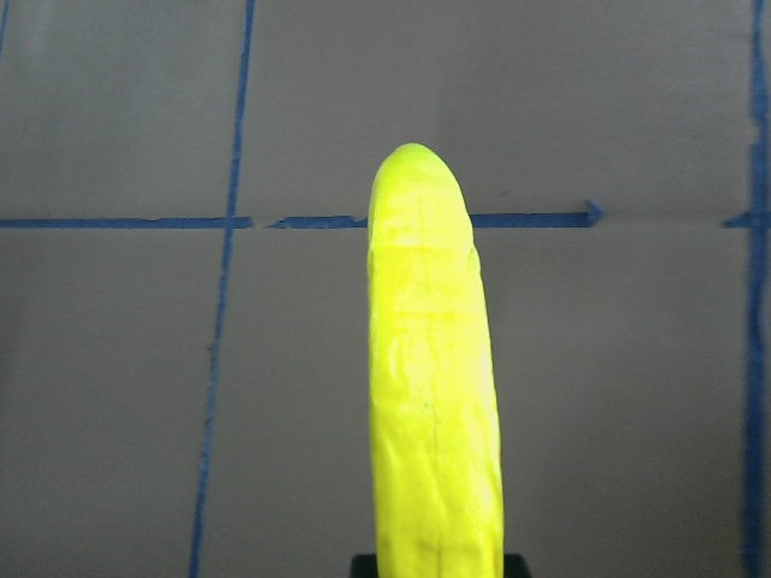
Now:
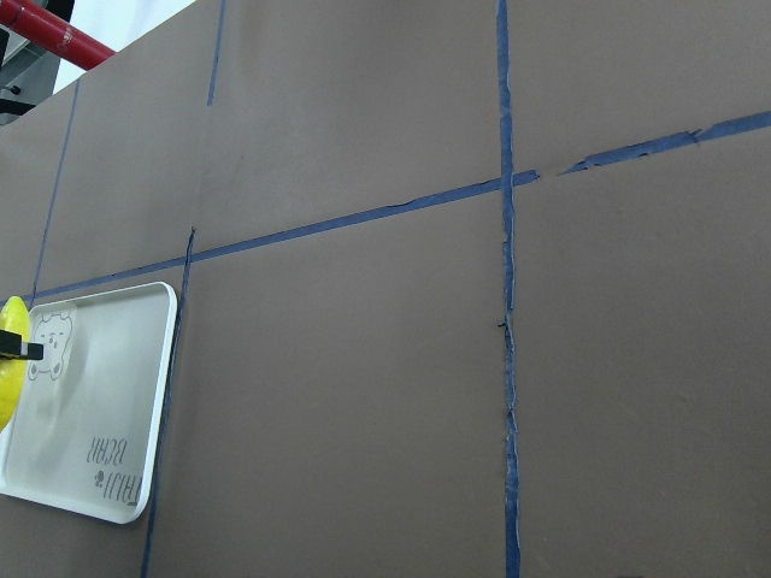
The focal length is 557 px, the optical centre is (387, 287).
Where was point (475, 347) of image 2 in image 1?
[191, 362]
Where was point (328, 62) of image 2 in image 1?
[105, 51]
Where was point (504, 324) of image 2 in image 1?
[211, 348]
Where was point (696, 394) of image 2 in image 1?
[321, 427]
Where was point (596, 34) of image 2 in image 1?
[310, 103]
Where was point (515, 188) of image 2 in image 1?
[233, 230]
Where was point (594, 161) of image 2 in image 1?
[290, 223]
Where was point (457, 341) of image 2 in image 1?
[179, 354]
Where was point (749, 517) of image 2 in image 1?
[335, 517]
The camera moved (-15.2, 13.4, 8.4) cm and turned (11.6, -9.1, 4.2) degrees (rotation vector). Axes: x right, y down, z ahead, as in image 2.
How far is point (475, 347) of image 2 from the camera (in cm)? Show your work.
Match in image 1: (191, 362)
Lens distortion: small
Corrected for the turn = (191, 362) rotated by (-11.6, 9.1, -4.2) degrees = (289, 487)
Shift in x = 289 - 475 = -186 px
Pixels from centre = 289 - 387 = -98 px
Depth = (focal length * move right - pixels from centre * move ahead) / shift = (557 * (-15.2) - (-98) * 8.4) / (-186) = (-8466.4 - (-823.2)) / (-186) = -7643.2 / (-186) = 41.1 cm
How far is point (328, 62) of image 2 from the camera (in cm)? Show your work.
Match in image 1: (105, 51)
Lens distortion: small
Corrected for the turn = (105, 51) rotated by (-11.6, 9.1, -4.2) degrees = (210, 201)
Shift in y = 201 - 62 = 139 px
Pixels from centre = 201 - 287 = -86 px
Depth = (focal length * move down - pixels from centre * move ahead) / shift = (557 * 13.4 - (-86) * 8.4) / 139 = (7463.8 - (-722.4)) / 139 = 8186.2 / 139 = 58.9 cm
